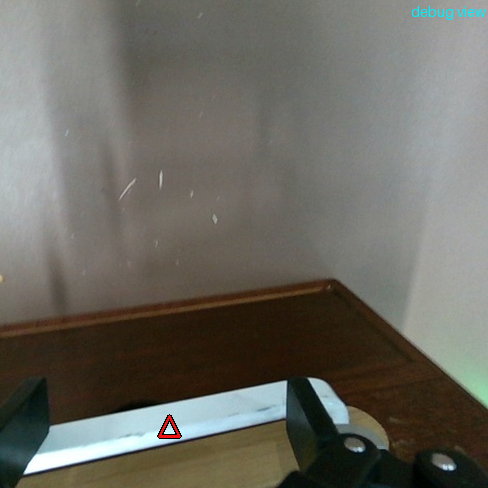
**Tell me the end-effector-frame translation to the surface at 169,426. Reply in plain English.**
About 0.1 cm right, 1.3 cm down and 0.1 cm back.

